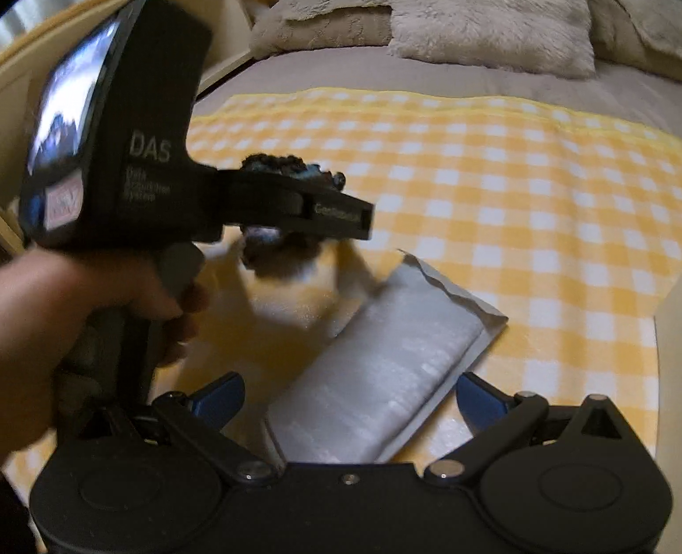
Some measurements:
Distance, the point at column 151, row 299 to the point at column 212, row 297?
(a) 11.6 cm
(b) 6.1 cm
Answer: (a) 11.6 cm
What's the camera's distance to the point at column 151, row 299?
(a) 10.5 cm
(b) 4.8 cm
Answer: (a) 10.5 cm
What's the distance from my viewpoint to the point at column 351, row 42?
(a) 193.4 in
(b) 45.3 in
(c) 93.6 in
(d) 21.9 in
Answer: (d) 21.9 in
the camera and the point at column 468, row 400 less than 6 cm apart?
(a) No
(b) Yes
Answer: (a) No
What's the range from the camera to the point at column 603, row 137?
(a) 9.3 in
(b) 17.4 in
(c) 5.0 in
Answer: (a) 9.3 in
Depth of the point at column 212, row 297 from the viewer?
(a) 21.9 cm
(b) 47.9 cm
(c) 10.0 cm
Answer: (a) 21.9 cm
